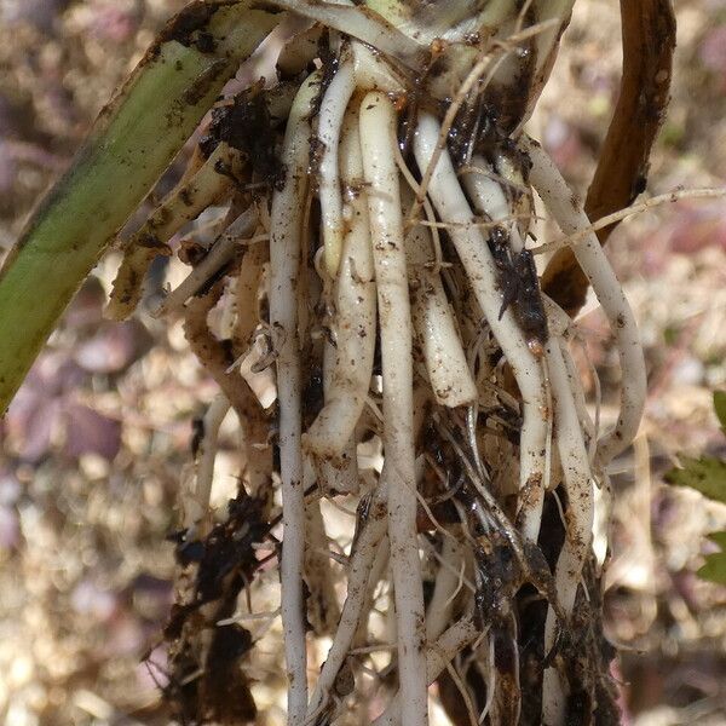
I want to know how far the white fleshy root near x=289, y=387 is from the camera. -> approximately 8.3 inches
